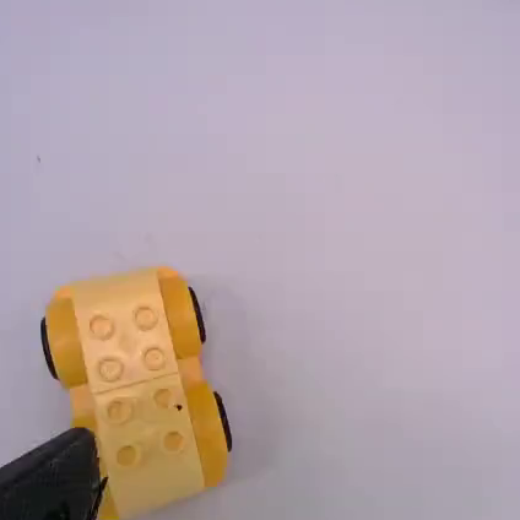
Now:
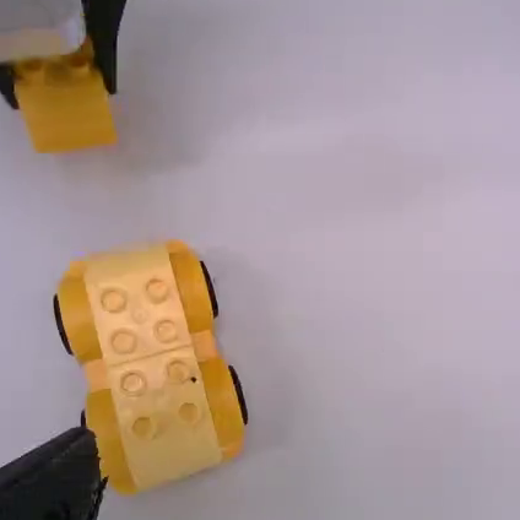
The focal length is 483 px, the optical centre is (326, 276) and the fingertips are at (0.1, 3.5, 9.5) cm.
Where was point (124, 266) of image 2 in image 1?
[113, 293]
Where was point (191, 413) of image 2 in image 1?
[176, 442]
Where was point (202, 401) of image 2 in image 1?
[187, 429]
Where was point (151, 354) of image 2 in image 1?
[138, 381]
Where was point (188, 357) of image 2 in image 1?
[174, 385]
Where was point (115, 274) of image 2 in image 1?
[104, 300]
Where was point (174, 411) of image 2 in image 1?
[159, 440]
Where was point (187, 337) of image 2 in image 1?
[174, 365]
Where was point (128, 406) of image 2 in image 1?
[112, 434]
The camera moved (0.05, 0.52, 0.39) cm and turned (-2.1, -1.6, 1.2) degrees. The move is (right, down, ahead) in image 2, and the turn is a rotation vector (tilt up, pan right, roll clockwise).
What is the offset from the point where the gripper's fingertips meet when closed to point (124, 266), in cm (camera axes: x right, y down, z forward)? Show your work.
In image 1: (113, 293)
Lens distortion: small
With the camera's turn undone = (113, 293) rotated by (2.1, 1.6, -1.2) degrees = (129, 279)
Parallax in y = 279 - 266 = 13 px
Pixels from centre = 279 - 276 = 3 px
Depth = (focal length * move down - pixels from centre * move ahead) / parallax = (483 * 0.52 - 3 * 0.39) / 13 = (251.16 - 1.17) / 13 = 249.99 / 13 = 19.2 cm
Right of the camera = (x - centre x) * depth / focal length = (124 - 326) * 19.2 / 483 = -8.0 cm
Down from the camera = (y - centre y) * depth / focal length = (266 - 276) * 19.2 / 483 = -0.4 cm
From the fingertips = (right, down, depth) - fingertips = (-8.0, -0.4, 19.2) - (0.1, 3.5, 9.5) = (-8.1, -3.9, 9.7) cm
If I closed now, would that point be between the fingertips? no
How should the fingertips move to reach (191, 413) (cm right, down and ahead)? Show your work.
In image 1: (176, 442)
Lens distortion: small
With the camera's turn undone = (176, 442) rotated by (2.1, 1.6, -1.2) degrees = (196, 424)
Parallax in y = 424 - 413 = 11 px
Pixels from centre = 424 - 276 = 148 px
Depth = (focal length * move down - pixels from centre * move ahead) / parallax = (483 * 0.52 - 148 * 0.39) / 11 = (251.16 - 57.72) / 11 = 193.44 / 11 = 17.6 cm
Right of the camera = (x - centre x) * depth / focal length = (191 - 326) * 17.6 / 483 = -4.9 cm
Down from the camera = (y - centre y) * depth / focal length = (413 - 276) * 17.6 / 483 = 5.0 cm
From the fingertips = (right, down, depth) - fingertips = (-4.9, 5.0, 17.6) - (0.1, 3.5, 9.5) = (-5.0, 1.5, 8.1) cm
If I closed now, would that point be between the fingertips? no
